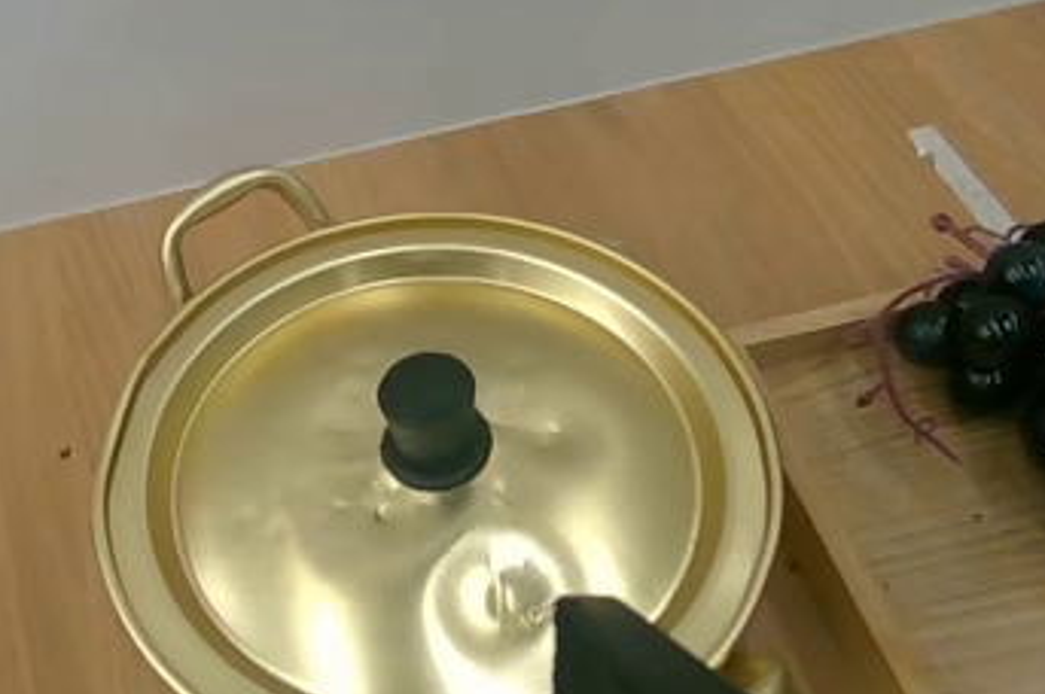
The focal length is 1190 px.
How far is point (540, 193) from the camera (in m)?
0.462
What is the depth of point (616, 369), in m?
0.318
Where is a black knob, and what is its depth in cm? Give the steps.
Position in the image: (428, 397)
Endpoints: (434, 354), (434, 488)
Apparent size = 488 - 354 = 134 px
Real size ~ 3.3 cm
Distance = focal length * real size / apparent size = 1190 * 3.3 / 134 = 29.3 cm
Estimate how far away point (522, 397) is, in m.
0.309
